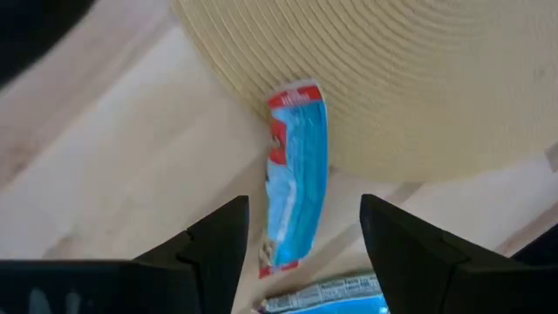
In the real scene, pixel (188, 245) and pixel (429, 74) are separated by 184 mm, point to point.
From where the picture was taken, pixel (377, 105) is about 185 mm away.
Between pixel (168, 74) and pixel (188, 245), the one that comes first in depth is pixel (188, 245).
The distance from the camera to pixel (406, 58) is 178 mm.
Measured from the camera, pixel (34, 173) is 166 mm away.
